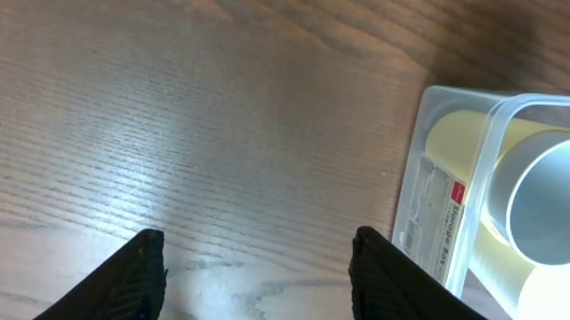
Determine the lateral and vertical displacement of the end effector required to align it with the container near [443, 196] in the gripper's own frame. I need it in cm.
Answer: Move the gripper 12.4 centimeters to the right and 9.2 centimeters down.
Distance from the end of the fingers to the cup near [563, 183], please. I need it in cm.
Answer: Distance is 23.8 centimeters.
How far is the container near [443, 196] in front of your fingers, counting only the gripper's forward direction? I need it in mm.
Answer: Something like 134 millimeters.
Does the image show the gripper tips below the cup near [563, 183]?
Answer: Yes.
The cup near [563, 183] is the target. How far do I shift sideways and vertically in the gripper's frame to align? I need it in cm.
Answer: The alignment correction needed for the cup near [563, 183] in the gripper's frame is 18.9 centimeters to the right and 7.5 centimeters down.
